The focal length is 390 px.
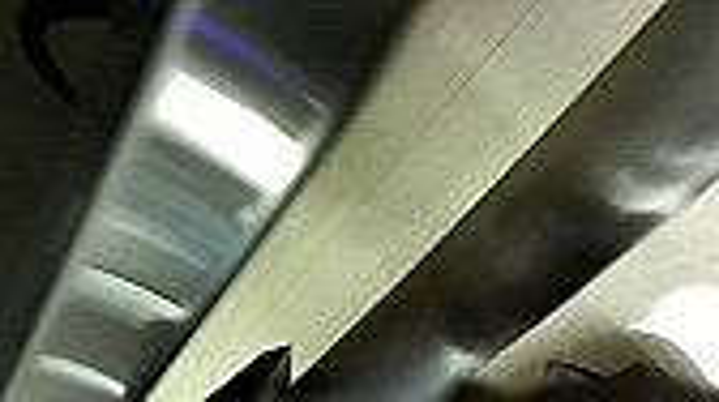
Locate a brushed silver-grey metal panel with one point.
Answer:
(156, 215)

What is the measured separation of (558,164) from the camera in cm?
13.7

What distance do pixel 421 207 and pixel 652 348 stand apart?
1.371 feet

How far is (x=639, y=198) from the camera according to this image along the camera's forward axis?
0.419ft

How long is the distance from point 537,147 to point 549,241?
0.118 ft

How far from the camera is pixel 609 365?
0.587 metres

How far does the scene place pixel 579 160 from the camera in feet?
0.441

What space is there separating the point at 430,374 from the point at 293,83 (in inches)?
6.49

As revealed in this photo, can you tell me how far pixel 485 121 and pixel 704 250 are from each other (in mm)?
363

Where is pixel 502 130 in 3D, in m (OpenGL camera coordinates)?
(0.256, 0.125, -0.688)

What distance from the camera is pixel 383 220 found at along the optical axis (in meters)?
0.801

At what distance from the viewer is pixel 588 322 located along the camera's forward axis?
1.969ft

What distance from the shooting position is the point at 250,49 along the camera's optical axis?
0.160 metres

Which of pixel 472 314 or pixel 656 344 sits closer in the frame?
pixel 472 314

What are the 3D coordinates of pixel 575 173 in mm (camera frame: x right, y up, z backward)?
(76, 10, -135)

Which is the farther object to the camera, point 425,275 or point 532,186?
point 425,275

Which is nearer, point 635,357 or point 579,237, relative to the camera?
point 579,237

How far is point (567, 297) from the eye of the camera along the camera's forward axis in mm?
144
